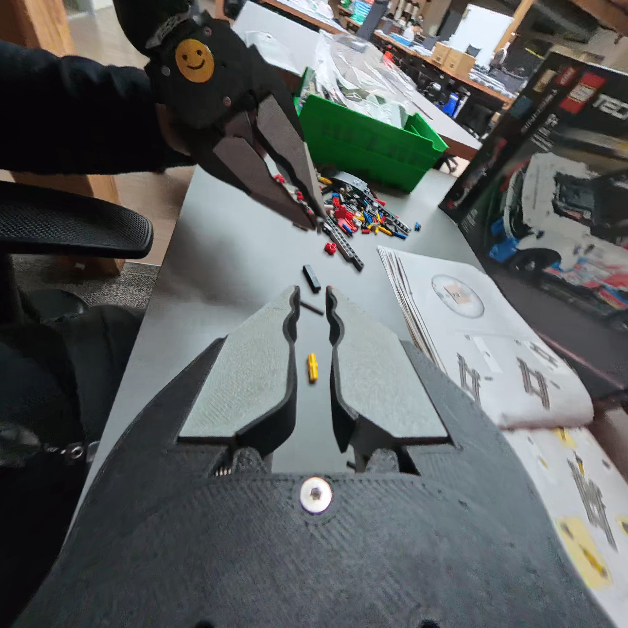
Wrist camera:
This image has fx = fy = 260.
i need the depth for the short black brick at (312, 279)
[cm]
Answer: Estimated at 30.6 centimetres.
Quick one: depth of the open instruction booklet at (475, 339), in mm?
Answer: Depth: 335 millimetres.
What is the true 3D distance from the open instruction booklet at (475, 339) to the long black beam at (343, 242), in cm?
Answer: The distance is about 21.4 centimetres.
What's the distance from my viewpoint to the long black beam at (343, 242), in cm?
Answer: That's 37.2 centimetres.
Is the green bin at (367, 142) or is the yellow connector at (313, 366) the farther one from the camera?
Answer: The green bin, by depth.
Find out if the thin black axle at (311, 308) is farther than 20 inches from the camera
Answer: No.
